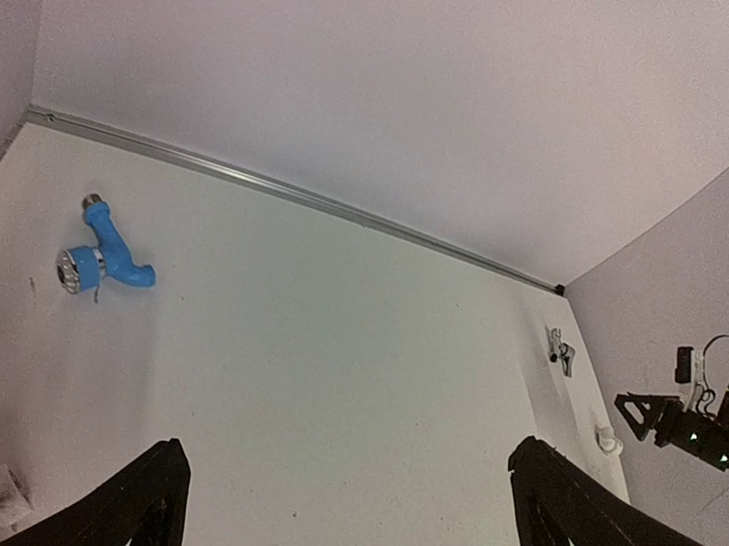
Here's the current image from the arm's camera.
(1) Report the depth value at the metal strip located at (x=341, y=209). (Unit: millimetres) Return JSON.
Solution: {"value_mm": 575}
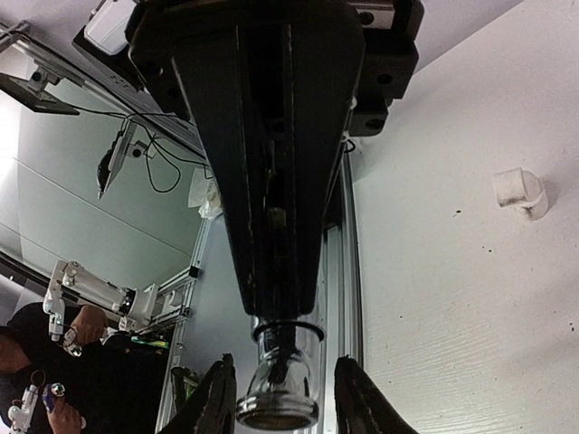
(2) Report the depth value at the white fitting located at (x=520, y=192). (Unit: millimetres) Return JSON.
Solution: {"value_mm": 227}
